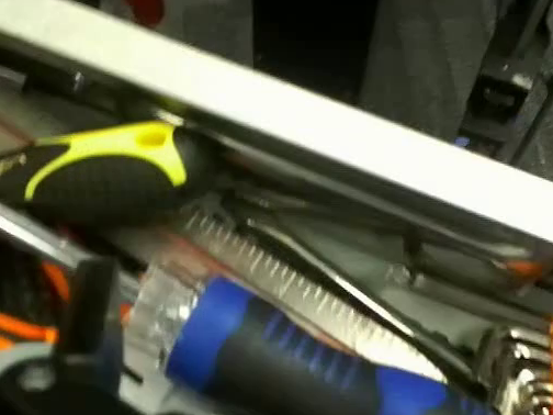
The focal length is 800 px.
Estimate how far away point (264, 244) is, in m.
0.314
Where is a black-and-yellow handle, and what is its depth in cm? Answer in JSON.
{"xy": [99, 174], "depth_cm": 28.7}
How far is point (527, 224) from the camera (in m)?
0.269
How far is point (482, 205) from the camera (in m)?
0.273
